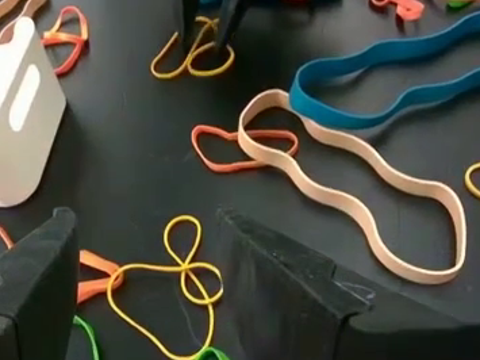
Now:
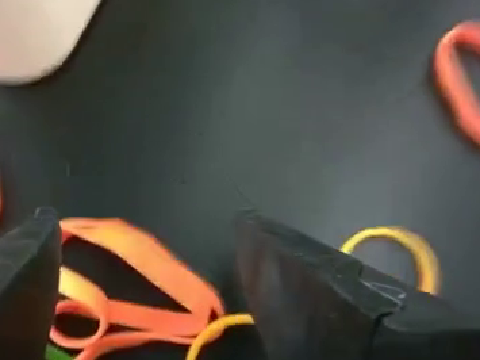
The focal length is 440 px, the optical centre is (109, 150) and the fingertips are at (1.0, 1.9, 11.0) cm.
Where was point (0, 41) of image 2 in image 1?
[5, 186]
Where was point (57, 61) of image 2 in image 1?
[34, 189]
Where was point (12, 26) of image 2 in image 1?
[9, 178]
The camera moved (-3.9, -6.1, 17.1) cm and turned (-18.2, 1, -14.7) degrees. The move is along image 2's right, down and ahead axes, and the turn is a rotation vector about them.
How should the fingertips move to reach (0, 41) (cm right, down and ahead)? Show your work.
Match in image 1: (5, 186)
Lens distortion: small
Corrected for the turn = (5, 186) rotated by (18.2, -1, 14.7) degrees = (6, 15)
Parallax in y = 15 - 41 = -26 px
Pixels from centre = 15 - 150 = -135 px
Depth = (focal length × move down - pixels from centre × move ahead) / parallax = (440 × (-6.1) - (-135) × 17.1) / (-26) = (-2684 - (-2308.5)) / (-26) = -375.5 / (-26) = 14.4 cm
Right of the camera = (x - centre x) × depth / focal length = (0 - 109) × 14.4 / 440 = -3.6 cm
Down from the camera = (y - centre y) × depth / focal length = (41 - 150) × 14.4 / 440 = -3.6 cm
From the fingertips = (right, down, depth) - fingertips = (-3.6, -3.6, 14.4) - (1.0, 1.9, 11.0) = (-4.6, -5.5, 3.4) cm
Between the fingers? no
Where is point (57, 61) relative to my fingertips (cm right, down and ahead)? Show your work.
Match in image 1: (34, 189)
Lens distortion: small
Corrected for the turn = (34, 189) rotated by (18.2, -1, 14.7) degrees = (34, 26)
Parallax in y = 26 - 61 = -35 px
Pixels from centre = 26 - 150 = -124 px
Depth = (focal length × move down - pixels from centre × move ahead) / parallax = (440 × (-6.1) - (-124) × 17.1) / (-35) = (-2684 - (-2120.4)) / (-35) = -563.6 / (-35) = 16.1 cm
Right of the camera = (x - centre x) × depth / focal length = (57 - 109) × 16.1 / 440 = -1.9 cm
Down from the camera = (y - centre y) × depth / focal length = (61 - 150) × 16.1 / 440 = -3.3 cm
From the fingertips = (right, down, depth) - fingertips = (-1.9, -3.3, 16.1) - (1.0, 1.9, 11.0) = (-2.9, -5.2, 5.1) cm
Between the fingers? no
